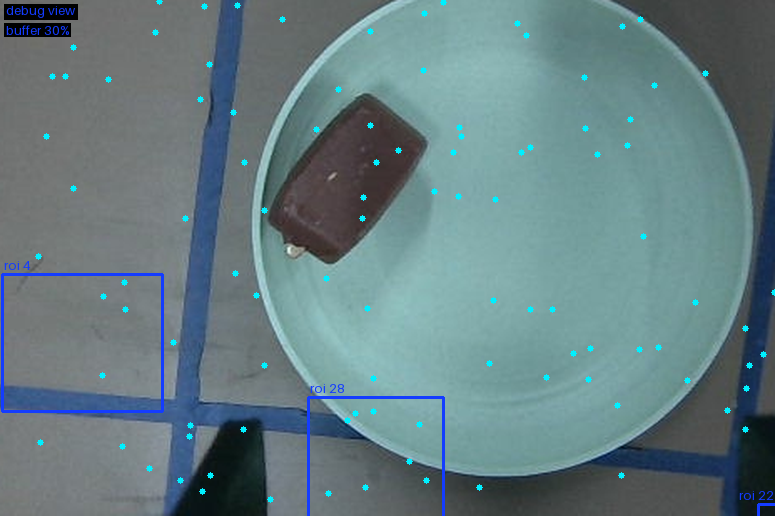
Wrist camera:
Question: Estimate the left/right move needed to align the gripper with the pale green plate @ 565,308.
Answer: Right by 43 mm

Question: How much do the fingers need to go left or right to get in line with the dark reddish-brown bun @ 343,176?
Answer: Left by 46 mm

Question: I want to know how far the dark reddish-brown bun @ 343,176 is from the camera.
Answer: 284 mm

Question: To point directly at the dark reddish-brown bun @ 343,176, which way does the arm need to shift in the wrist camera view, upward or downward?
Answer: Up

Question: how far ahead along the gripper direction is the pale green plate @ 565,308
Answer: 170 mm

